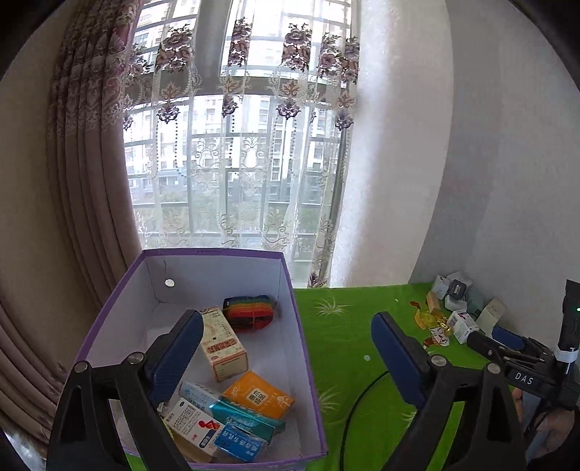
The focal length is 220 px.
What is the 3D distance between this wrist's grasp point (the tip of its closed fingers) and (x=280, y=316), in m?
0.243

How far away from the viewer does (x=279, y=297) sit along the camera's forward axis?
37.0 centimetres

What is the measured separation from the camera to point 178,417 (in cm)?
16.8

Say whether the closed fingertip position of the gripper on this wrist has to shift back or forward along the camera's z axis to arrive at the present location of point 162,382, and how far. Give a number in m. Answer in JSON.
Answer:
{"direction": "back", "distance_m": 0.068}

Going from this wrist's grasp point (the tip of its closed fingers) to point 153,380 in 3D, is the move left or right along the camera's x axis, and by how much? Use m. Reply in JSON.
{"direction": "left", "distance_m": 0.046}

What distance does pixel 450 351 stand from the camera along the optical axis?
311 mm

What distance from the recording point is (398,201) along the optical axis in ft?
1.807

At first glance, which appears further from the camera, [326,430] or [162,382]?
[326,430]

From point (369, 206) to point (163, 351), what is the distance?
0.748 meters

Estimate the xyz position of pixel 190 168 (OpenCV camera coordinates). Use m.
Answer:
(-0.305, -0.259, 0.632)

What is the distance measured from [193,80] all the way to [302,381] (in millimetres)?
792

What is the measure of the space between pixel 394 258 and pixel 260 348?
17.33 inches

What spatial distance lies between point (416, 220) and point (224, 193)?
22.61 inches

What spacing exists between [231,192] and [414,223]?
0.554m

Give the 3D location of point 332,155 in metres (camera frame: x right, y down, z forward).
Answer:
(0.149, -0.301, 0.664)

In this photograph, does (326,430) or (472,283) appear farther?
(472,283)

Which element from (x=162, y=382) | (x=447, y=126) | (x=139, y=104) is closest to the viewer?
(x=162, y=382)

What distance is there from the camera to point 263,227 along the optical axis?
78.0cm

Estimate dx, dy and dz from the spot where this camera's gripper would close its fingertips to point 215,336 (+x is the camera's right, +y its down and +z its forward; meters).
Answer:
(-0.094, 0.080, 0.141)

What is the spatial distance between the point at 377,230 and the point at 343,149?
0.279 metres

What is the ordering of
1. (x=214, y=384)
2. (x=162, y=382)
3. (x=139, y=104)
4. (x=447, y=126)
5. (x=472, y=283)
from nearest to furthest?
(x=162, y=382)
(x=214, y=384)
(x=447, y=126)
(x=472, y=283)
(x=139, y=104)

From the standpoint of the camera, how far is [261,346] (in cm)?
32.4

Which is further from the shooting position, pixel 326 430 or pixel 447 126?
pixel 447 126

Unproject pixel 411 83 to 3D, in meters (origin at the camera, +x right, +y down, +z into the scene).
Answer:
(0.333, -0.443, 0.401)

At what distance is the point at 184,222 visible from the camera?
2.385ft

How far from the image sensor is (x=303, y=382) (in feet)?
0.617

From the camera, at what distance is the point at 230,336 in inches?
10.82
